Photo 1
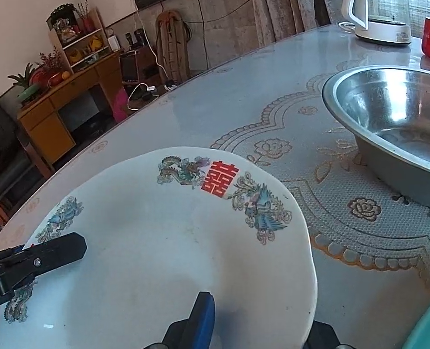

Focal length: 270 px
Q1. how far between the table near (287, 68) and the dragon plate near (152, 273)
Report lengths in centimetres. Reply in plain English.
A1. Straight-line distance, the table near (287, 68) to the dragon plate near (152, 273): 35.5 cm.

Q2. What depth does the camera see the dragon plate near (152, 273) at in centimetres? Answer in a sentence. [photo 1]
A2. The distance between the lens and the dragon plate near (152, 273) is 15.0 cm.

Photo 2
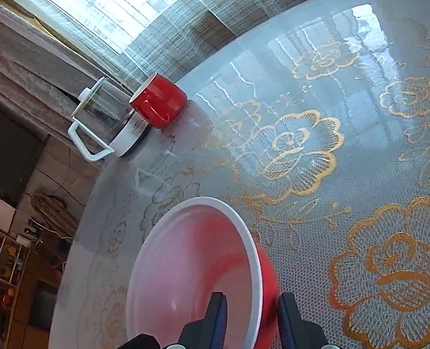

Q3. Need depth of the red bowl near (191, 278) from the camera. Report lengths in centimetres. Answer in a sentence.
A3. In this image, the depth of the red bowl near (191, 278) is roughly 17.7 cm.

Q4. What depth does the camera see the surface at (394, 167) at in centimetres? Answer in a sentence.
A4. The camera is separated from the surface at (394, 167) by 14.8 cm.

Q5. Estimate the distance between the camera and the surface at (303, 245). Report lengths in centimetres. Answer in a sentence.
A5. Judging by eye, the surface at (303, 245) is 16.3 cm from the camera.

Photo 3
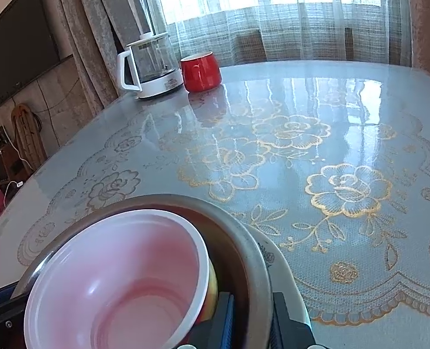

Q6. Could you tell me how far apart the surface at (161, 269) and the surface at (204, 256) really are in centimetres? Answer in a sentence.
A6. The distance of the surface at (161, 269) from the surface at (204, 256) is about 5.4 cm.

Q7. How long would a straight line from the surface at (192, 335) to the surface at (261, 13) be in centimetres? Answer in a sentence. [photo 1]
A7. The 3D distance between the surface at (192, 335) and the surface at (261, 13) comes to 131.9 cm.

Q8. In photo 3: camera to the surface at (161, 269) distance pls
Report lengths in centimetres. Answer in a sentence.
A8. The surface at (161, 269) lies at roughly 15.8 cm from the camera.

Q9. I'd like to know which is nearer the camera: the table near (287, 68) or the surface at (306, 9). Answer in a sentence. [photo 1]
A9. Depth-wise, of the table near (287, 68) and the surface at (306, 9), the nearer is the table near (287, 68).

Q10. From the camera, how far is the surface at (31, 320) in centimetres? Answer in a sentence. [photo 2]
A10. Along the camera's viewing axis, the surface at (31, 320) is 210.8 cm out.

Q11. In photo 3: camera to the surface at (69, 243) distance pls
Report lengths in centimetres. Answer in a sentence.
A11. Seen from the camera, the surface at (69, 243) lies at a depth of 15.1 cm.

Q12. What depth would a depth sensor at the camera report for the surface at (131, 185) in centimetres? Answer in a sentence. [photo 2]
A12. From where the picture was taken, the surface at (131, 185) is about 46.5 cm away.

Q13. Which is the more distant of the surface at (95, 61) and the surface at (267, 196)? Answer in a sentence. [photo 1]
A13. Comparing the surface at (95, 61) with the surface at (267, 196), the object at greater depth is the surface at (95, 61).

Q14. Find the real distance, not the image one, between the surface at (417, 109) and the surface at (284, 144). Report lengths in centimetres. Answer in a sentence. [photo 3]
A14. Between the surface at (417, 109) and the surface at (284, 144), the distance is 27.8 cm.

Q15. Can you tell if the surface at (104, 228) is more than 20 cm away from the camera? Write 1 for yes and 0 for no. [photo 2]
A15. 1

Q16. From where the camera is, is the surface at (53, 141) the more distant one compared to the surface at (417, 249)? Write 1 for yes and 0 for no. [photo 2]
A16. 1

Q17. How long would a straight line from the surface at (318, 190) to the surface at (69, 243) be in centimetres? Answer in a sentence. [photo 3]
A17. Going straight from the surface at (318, 190) to the surface at (69, 243) covers 22.5 cm.

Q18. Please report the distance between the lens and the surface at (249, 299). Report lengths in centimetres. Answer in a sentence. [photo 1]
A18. The surface at (249, 299) is at a depth of 10.9 cm.

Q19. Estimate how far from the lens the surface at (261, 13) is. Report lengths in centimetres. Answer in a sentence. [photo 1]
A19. The surface at (261, 13) lies at roughly 108.7 cm from the camera.

